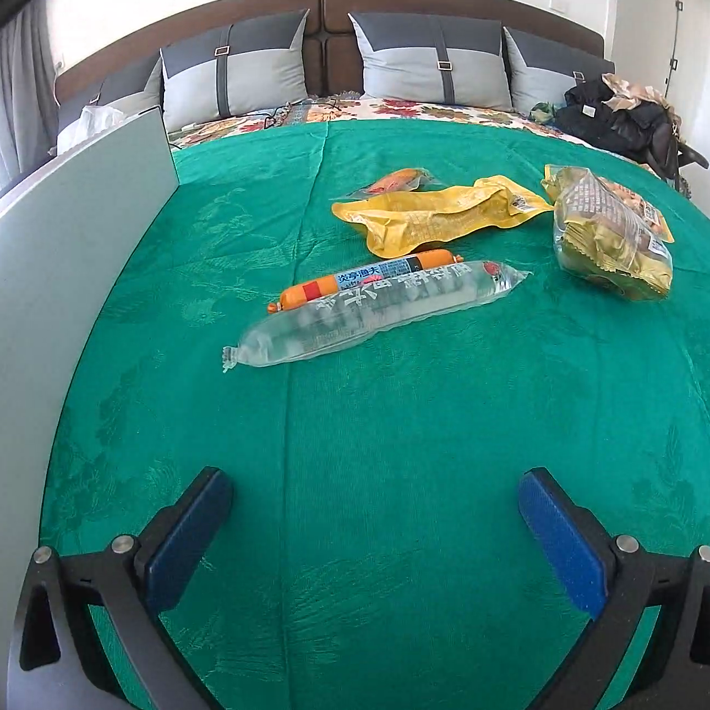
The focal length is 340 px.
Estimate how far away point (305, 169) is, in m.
0.271
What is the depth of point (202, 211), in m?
0.232
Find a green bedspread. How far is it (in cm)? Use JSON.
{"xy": [375, 569], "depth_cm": 9.3}
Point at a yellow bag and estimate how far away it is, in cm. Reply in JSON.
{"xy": [400, 222], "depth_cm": 16.9}
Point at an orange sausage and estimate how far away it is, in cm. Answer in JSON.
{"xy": [323, 286], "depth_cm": 14.7}
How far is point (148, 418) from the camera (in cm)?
12.3
